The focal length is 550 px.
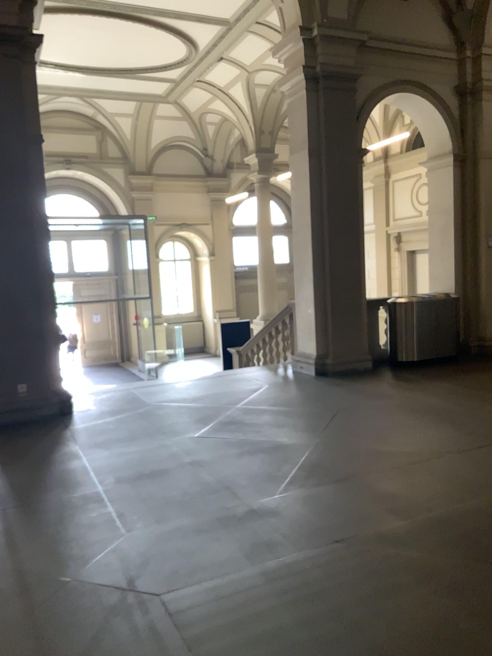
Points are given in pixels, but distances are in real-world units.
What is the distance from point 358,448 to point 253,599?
2.21 metres

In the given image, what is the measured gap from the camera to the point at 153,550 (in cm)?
305

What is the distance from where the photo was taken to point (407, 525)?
318cm

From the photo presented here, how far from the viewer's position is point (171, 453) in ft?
15.5

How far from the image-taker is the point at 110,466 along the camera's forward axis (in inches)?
175

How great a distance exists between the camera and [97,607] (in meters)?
2.57

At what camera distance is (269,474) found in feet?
13.5

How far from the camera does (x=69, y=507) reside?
3678 millimetres

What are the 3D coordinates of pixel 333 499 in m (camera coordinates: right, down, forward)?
(0.58, 1.17, 3.60)

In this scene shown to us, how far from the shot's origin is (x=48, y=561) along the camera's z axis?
9.82 ft

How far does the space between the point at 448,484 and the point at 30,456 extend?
3414mm

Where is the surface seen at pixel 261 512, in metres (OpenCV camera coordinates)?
(0.10, 1.21, 3.47)

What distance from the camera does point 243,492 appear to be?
3820 mm

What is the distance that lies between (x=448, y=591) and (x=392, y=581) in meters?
0.25

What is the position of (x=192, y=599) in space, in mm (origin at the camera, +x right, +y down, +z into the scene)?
(-247, 1307, 2578)
